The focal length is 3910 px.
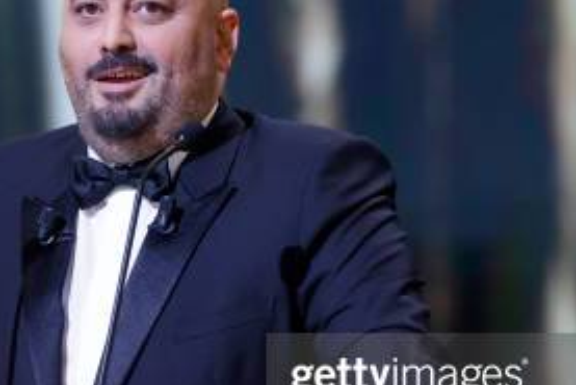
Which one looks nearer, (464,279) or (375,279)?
(375,279)

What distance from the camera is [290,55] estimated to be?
7334mm

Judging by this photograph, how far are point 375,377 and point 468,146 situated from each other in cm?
267

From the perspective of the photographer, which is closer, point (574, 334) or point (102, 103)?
point (102, 103)

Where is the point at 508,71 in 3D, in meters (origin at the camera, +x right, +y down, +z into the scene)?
(0.40, -0.22, 7.08)

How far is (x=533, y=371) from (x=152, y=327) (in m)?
2.39

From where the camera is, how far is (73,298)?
483 centimetres

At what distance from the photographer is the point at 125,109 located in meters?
5.13

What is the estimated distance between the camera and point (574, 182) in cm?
693

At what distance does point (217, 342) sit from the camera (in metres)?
4.58

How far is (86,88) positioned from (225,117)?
0.64 feet

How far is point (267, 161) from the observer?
493 cm

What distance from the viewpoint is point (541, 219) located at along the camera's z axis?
6961 millimetres

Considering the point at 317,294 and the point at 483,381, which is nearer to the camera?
the point at 317,294

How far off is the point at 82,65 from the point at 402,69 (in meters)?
2.08

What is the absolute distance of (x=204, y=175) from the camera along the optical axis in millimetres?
4860

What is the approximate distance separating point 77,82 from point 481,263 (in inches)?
77.6

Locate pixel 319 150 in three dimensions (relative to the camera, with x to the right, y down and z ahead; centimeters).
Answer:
(4, -5, 494)

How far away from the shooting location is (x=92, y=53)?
16.9 ft

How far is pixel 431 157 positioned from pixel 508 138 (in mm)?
157

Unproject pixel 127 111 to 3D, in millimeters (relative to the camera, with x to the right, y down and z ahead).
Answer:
(-210, -106, 5127)
